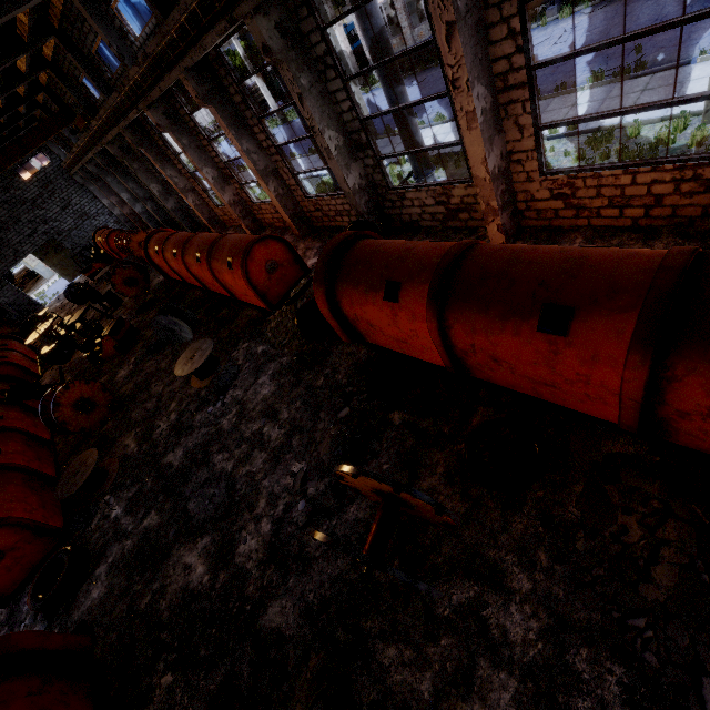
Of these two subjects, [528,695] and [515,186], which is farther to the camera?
[515,186]

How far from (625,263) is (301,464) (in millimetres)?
6683

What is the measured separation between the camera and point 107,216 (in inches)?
1403

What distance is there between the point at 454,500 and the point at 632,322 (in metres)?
3.62

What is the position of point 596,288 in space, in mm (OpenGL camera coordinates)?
(3082, 843, -4535)

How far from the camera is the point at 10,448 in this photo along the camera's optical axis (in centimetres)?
1212

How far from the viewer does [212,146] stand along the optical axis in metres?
15.4

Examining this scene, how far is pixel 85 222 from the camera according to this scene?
34.7 metres

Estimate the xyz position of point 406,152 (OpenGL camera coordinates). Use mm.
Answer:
(1377, 5405, -9477)

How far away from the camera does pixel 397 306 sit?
6918 millimetres

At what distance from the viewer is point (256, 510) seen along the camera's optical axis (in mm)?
7746

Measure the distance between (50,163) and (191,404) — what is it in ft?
117

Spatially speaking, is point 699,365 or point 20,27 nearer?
point 699,365

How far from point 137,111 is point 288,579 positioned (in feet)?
60.1

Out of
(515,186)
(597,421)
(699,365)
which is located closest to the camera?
(699,365)

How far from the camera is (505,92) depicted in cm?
693

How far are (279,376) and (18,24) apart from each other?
17.7 metres

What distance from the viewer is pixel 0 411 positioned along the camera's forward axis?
1436 centimetres

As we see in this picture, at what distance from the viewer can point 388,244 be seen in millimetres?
7535

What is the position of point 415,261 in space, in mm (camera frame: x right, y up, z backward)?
(1136, 1762, -6672)

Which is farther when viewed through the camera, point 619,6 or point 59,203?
point 59,203

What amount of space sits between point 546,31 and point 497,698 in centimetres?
2608

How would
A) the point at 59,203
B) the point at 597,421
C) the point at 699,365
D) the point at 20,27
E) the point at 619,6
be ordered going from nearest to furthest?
the point at 699,365, the point at 597,421, the point at 20,27, the point at 619,6, the point at 59,203
